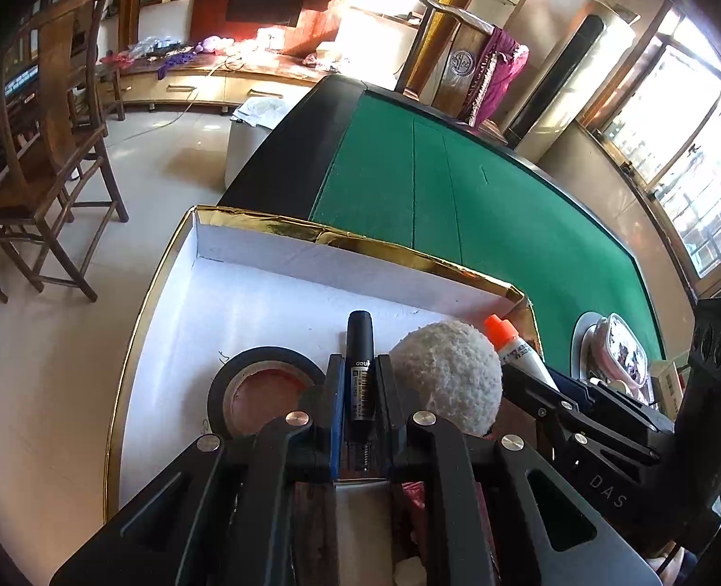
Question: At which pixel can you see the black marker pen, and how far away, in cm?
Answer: (359, 365), 11 cm

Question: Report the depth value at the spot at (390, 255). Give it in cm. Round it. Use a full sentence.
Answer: The estimated depth of the spot at (390, 255) from the camera is 17 cm.

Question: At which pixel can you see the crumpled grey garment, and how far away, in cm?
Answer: I can't answer that: there isn't a crumpled grey garment in the photo.

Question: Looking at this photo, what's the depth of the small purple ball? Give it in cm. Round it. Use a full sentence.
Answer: The camera can't see the small purple ball from here.

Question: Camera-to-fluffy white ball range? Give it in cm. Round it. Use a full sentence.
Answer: The camera sees the fluffy white ball at a depth of 11 cm.

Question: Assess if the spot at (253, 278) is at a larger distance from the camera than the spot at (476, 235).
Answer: no

